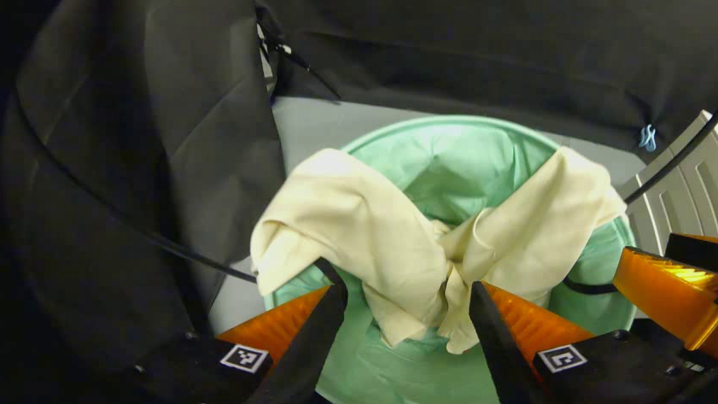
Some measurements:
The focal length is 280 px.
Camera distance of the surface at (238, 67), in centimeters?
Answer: ~61.9 cm
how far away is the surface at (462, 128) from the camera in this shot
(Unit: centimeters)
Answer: ~29.4 cm
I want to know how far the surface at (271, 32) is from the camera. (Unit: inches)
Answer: ~28.5 in
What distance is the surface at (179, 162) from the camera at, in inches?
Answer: ~22.2 in
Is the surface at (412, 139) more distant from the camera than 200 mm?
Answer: yep
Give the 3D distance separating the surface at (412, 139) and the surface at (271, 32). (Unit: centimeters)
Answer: ~79.3 cm
